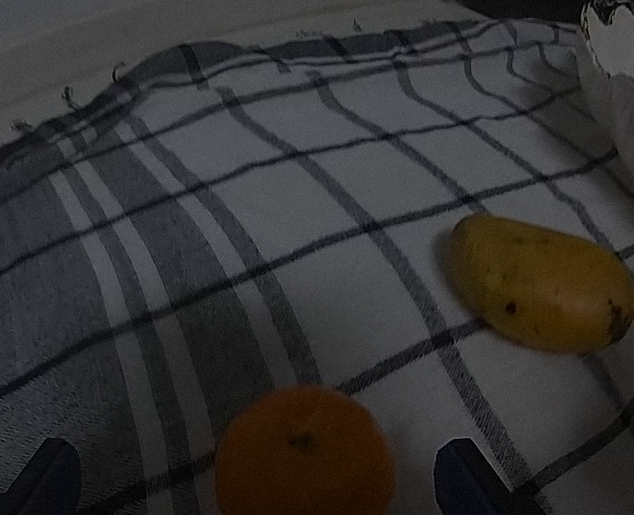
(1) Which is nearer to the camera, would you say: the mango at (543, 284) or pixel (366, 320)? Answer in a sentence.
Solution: In this photo, of the mango at (543, 284) and pixel (366, 320), the one closer to the camera is the mango at (543, 284).
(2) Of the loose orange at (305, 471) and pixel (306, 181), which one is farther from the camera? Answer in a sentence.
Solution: Checking pixel (306, 181) against the loose orange at (305, 471), the farther from the camera turns out to be pixel (306, 181).
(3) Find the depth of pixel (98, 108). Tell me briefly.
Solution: Pixel (98, 108) sits 27.3cm from the camera.
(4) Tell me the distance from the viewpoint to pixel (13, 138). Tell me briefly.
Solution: The depth at pixel (13, 138) is 27.5cm.
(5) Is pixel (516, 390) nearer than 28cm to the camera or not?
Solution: yes
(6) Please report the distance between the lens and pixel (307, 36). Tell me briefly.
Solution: The distance between the lens and pixel (307, 36) is 36.3cm.
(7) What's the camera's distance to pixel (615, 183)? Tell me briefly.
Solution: The depth at pixel (615, 183) is 25.7cm.
